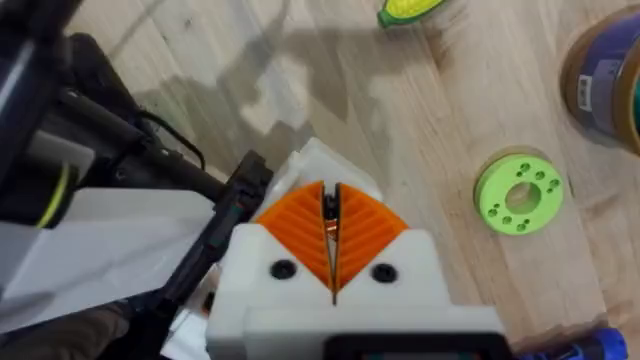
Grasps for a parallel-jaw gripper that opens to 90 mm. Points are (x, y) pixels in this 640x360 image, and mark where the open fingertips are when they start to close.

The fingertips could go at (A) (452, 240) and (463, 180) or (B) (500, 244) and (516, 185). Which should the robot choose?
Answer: B

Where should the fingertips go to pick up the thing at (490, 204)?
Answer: [[480, 229], [514, 192]]

